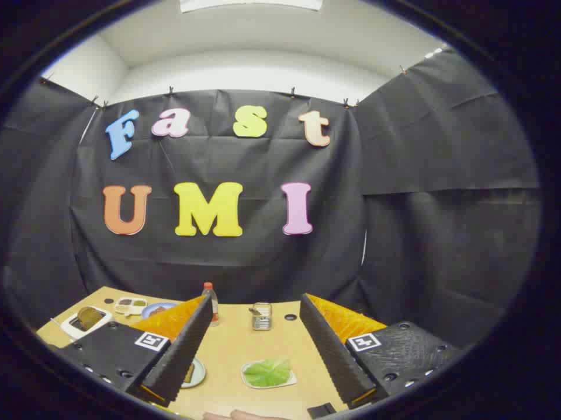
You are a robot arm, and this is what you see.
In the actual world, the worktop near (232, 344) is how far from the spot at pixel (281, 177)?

Close to 0.912 m.

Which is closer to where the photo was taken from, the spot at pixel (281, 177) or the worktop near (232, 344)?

Looks like the worktop near (232, 344).

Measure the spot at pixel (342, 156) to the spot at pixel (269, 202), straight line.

They're about 0.554 m apart.

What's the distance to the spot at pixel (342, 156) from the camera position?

It's roughly 1.059 m from the lens.

